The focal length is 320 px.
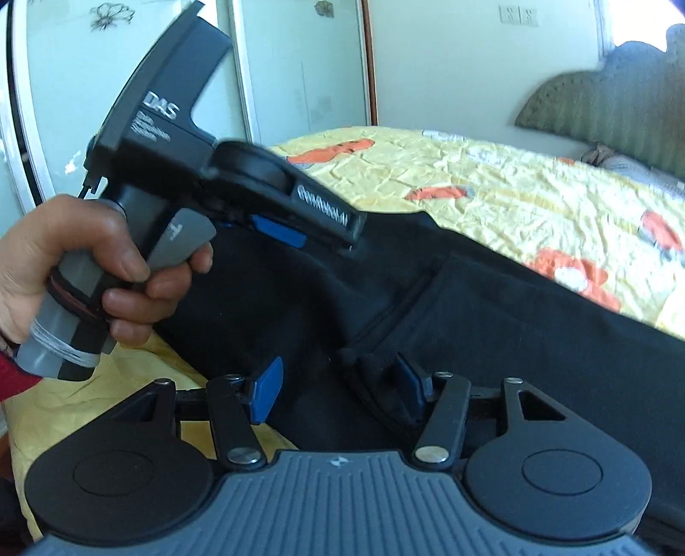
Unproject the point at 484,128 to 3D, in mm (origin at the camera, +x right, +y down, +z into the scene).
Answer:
(676, -737, 1255)

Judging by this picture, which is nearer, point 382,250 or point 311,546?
point 311,546

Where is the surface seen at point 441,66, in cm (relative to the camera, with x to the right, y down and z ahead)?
(48.0, -104.3, 119.5)

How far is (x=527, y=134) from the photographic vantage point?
3.705 ft

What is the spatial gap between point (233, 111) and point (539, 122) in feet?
4.067

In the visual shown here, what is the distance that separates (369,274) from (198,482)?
222 millimetres

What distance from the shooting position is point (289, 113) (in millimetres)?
1136

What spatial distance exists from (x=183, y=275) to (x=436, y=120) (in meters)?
1.572

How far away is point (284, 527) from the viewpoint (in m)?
0.038

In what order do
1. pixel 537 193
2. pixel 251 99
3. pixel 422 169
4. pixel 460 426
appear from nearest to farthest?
pixel 460 426 → pixel 537 193 → pixel 422 169 → pixel 251 99

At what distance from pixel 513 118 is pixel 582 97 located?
0.359 metres

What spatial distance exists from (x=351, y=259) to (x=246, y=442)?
0.731 feet

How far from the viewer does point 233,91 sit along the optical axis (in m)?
0.928

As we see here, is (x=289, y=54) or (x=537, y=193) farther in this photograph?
(x=289, y=54)

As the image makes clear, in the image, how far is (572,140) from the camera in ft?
3.261

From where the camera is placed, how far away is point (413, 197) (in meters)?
0.438

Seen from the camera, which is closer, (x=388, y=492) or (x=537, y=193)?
(x=388, y=492)

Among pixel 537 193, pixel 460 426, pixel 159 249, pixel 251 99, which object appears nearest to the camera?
pixel 460 426

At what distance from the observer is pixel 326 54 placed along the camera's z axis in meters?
1.148

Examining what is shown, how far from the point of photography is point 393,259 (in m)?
0.272

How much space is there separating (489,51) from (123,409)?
1.603m

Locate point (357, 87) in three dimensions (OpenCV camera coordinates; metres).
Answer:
(0.090, -1.008, 1.398)

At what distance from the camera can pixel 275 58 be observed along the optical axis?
0.966 meters
